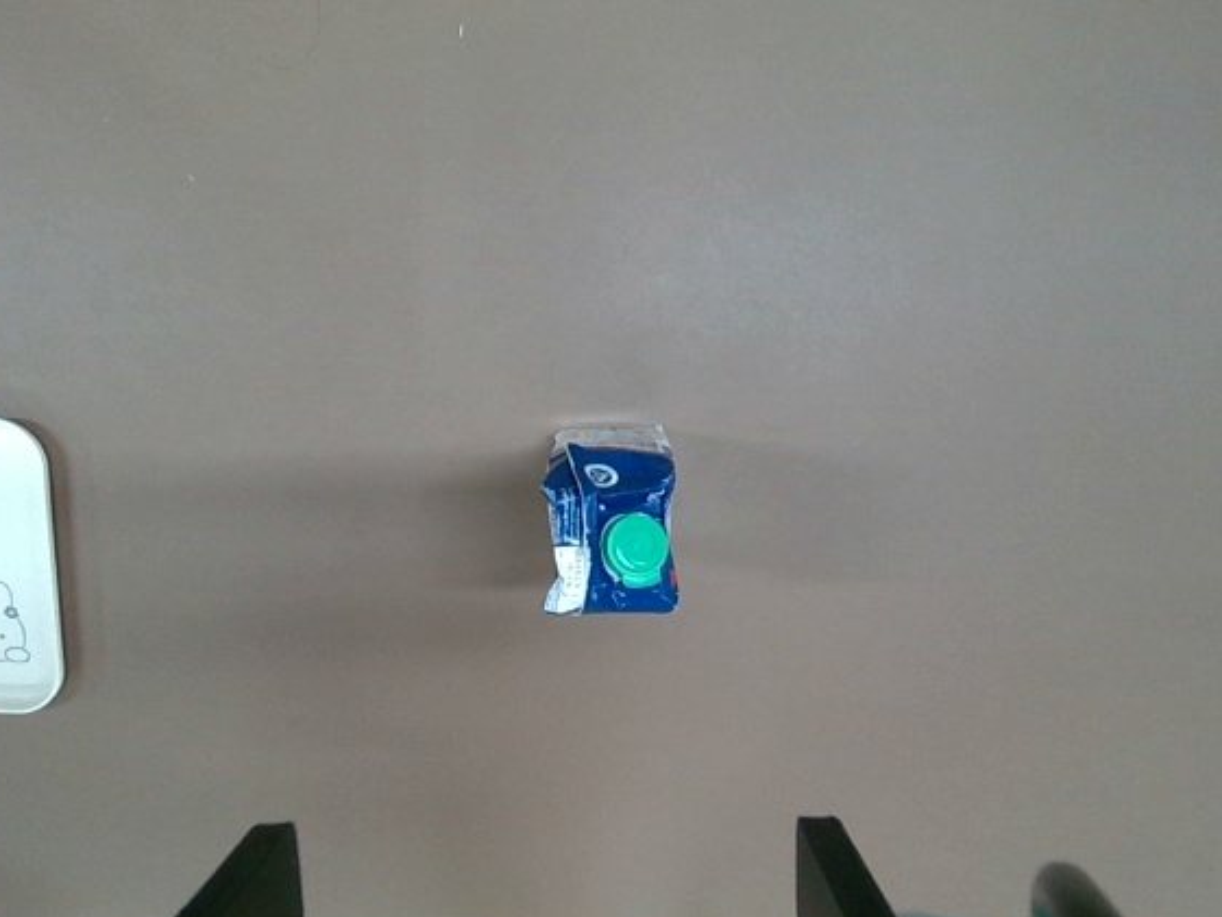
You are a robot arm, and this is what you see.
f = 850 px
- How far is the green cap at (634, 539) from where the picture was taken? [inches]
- Its depth is about 15.7 in.
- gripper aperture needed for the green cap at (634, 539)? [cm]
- That'd be about 3.1 cm.
